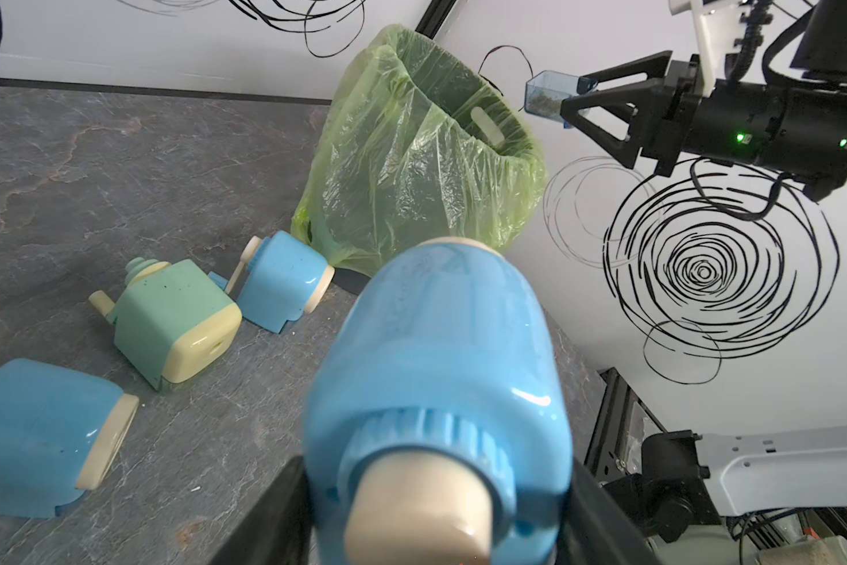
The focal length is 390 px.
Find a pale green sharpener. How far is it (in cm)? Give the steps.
Position in the image: (174, 319)
Endpoints: (122, 353), (209, 278)
Apparent size = √((209 − 122)² + (353 − 278)²) = 115 px
Physical size ≈ 8.3 cm
Distance from the camera = focal length × physical size ÷ apparent size = 390 × 8.3 ÷ 115 = 28.1 cm
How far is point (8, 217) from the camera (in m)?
0.315
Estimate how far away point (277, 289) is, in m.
0.352
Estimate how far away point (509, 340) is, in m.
0.082
